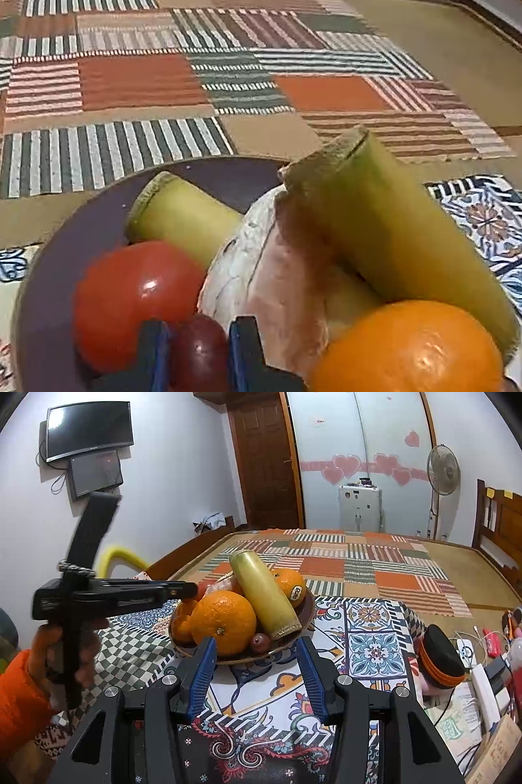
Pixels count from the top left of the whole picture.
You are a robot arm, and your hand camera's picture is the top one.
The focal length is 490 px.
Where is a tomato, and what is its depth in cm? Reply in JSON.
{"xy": [133, 302], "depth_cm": 14.8}
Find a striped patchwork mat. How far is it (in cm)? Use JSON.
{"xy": [121, 87], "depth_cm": 70.4}
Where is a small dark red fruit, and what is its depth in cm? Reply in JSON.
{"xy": [199, 361], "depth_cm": 11.3}
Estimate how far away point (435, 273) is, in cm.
14.3
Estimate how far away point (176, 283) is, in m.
0.152
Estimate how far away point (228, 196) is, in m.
0.237
